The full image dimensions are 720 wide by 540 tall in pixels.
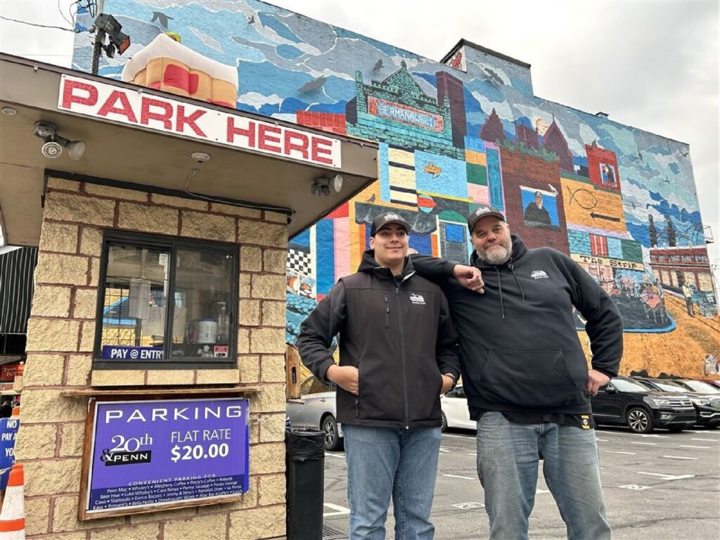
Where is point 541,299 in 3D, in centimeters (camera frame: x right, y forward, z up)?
(96, 276, -16)

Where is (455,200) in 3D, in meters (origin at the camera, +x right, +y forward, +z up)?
(3.70, 20.20, 2.69)

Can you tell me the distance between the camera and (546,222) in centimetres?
2291

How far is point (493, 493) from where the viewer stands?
260cm

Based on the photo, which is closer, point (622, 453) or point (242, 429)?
point (242, 429)

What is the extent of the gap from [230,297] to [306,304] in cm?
1155

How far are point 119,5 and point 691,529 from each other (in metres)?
17.4

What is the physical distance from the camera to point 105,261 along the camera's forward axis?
4.20 m

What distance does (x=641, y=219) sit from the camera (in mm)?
26969

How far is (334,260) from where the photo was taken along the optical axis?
1694cm

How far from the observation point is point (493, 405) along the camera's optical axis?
8.76 ft

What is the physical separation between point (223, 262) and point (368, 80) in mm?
16233

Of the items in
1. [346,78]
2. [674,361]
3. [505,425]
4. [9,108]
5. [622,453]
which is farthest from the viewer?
[674,361]

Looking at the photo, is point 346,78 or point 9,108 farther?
point 346,78

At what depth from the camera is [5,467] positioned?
4324 mm

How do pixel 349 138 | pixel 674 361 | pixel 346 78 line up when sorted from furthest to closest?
pixel 674 361 → pixel 346 78 → pixel 349 138

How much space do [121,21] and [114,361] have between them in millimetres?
14270

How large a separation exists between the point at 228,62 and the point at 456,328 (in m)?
16.0

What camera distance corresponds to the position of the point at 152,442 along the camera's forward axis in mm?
4043

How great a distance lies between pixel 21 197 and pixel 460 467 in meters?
7.16

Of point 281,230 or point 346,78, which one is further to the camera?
point 346,78

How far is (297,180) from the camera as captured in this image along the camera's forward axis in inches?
174

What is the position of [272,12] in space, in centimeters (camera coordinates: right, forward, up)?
(-297, 1781, 875)
